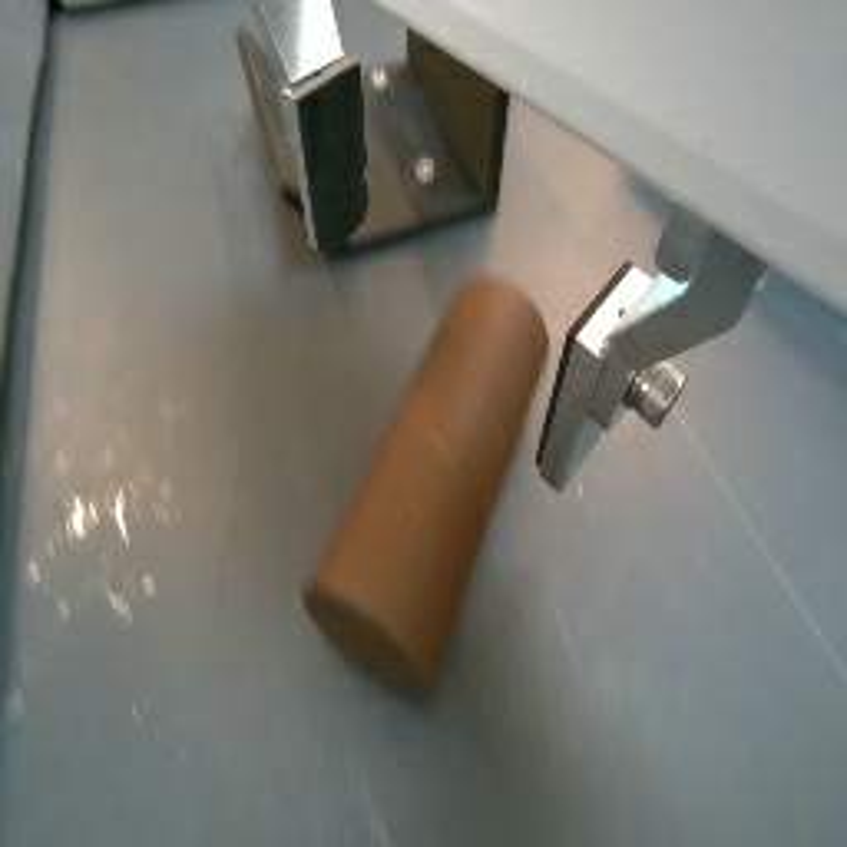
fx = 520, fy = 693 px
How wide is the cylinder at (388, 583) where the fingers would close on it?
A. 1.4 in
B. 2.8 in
A
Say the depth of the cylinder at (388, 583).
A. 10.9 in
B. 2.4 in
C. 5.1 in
C
